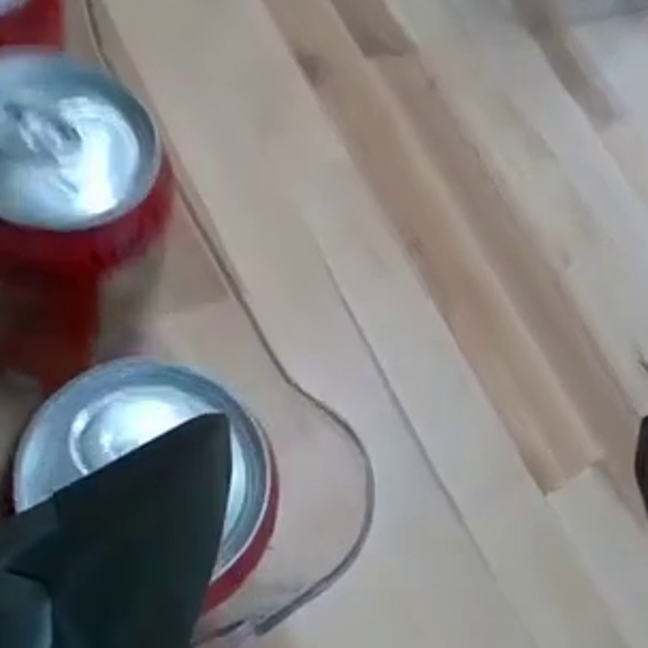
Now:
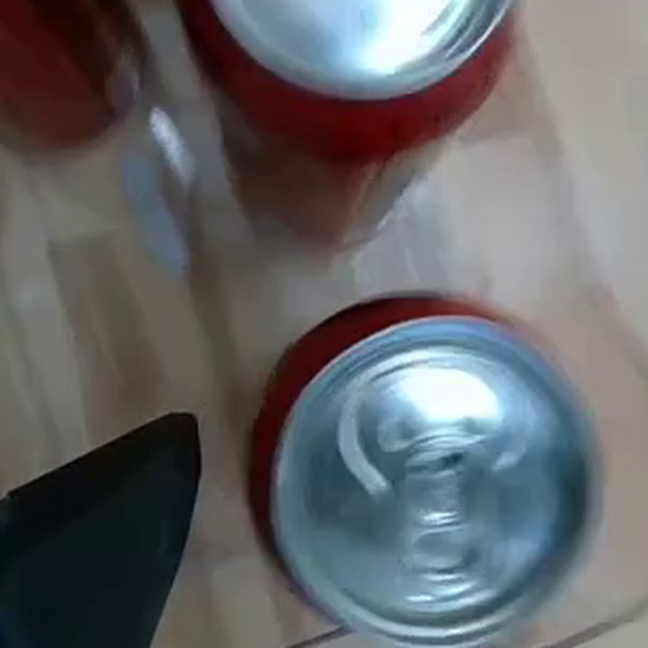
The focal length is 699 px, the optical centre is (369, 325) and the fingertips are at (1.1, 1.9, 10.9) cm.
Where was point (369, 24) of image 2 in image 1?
[69, 188]
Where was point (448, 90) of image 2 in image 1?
[138, 220]
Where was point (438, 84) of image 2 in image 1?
[127, 214]
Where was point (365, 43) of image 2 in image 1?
[68, 200]
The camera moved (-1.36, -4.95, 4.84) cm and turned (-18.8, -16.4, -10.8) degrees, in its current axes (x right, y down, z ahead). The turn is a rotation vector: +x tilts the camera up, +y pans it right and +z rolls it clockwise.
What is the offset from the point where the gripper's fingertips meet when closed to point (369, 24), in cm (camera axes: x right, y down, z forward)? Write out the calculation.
Same point in image 1: (69, 188)
Lens distortion: small
With the camera's turn undone = (69, 188) rotated by (18.8, 16.4, 10.8) degrees = (316, -96)
Parallax in y = -96 - 24 = -120 px
Pixels from centre = -96 - 325 = -421 px
Depth = (focal length * move down - pixels from centre * move ahead) / parallax = (699 * (-4.95) - (-421) * 4.84) / (-120) = (-3460.05 - (-2037.64)) / (-120) = -1422.41 / (-120) = 11.9 cm
Right of the camera = (x - centre x) * depth / focal length = (369 - 369) * 11.9 / 699 = 0.0 cm
Down from the camera = (y - centre y) * depth / focal length = (24 - 325) * 11.9 / 699 = -5.1 cm
Offset = (right, down, depth) - fingertips = (0.0, -5.1, 11.9) - (1.1, 1.9, 10.9) = (-1.1, -7.0, 1.0) cm
Between the fingers? no
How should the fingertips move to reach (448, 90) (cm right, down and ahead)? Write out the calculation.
Same point in image 1: (138, 220)
Lens distortion: small
With the camera's turn undone = (138, 220) rotated by (18.8, 16.4, 10.8) degrees = (380, -51)
Parallax in y = -51 - 90 = -141 px
Pixels from centre = -51 - 325 = -376 px
Depth = (focal length * move down - pixels from centre * move ahead) / parallax = (699 * (-4.95) - (-376) * 4.84) / (-141) = (-3460.05 - (-1819.84)) / (-141) = -1640.21 / (-141) = 11.6 cm
Right of the camera = (x - centre x) * depth / focal length = (448 - 369) * 11.6 / 699 = 1.3 cm
Down from the camera = (y - centre y) * depth / focal length = (90 - 325) * 11.6 / 699 = -3.9 cm
Offset = (right, down, depth) - fingertips = (1.3, -3.9, 11.6) - (1.1, 1.9, 10.9) = (0.2, -5.8, 0.7) cm
Between the fingers? no
